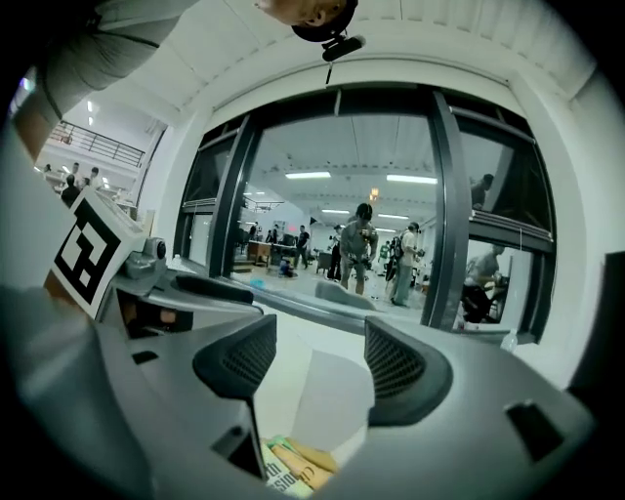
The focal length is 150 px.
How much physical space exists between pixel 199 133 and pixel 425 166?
13.046ft

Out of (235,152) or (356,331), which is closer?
(356,331)

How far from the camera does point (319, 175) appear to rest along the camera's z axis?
10.315 feet

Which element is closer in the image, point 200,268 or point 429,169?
point 200,268

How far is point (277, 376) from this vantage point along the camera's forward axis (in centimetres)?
32.8

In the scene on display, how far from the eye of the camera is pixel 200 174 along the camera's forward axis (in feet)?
4.59

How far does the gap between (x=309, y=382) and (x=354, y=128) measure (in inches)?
115.71

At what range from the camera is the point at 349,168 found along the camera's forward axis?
10.616 ft

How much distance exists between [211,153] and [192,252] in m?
1.27

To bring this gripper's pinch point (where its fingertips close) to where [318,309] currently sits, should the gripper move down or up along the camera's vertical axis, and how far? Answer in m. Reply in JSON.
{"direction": "down", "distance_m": 0.343}

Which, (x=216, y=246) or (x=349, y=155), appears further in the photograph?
(x=349, y=155)

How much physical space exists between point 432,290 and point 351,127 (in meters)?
2.56

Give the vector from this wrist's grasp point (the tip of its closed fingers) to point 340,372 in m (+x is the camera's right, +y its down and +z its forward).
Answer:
(0.073, 0.323, 0.247)

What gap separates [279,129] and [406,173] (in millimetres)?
2784

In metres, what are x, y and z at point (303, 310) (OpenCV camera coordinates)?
(-0.087, 0.379, 0.824)

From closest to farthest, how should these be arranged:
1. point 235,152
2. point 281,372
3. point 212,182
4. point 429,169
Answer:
1. point 281,372
2. point 235,152
3. point 212,182
4. point 429,169

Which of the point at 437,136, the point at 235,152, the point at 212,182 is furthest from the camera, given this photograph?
the point at 212,182

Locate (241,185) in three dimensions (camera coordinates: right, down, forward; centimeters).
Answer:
(-72.1, -57.6, 123.7)

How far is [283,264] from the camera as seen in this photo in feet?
5.46

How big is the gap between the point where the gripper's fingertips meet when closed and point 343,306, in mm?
1133

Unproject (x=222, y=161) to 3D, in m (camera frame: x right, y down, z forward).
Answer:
(-0.992, -0.875, 1.238)

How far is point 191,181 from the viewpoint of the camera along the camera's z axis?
4.627 ft

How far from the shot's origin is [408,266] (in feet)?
8.38

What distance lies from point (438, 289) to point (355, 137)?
2659 mm

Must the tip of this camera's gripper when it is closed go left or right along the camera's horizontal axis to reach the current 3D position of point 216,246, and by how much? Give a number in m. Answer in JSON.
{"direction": "left", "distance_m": 0.854}

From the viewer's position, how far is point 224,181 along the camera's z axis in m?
1.08

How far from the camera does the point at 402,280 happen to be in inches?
101.00
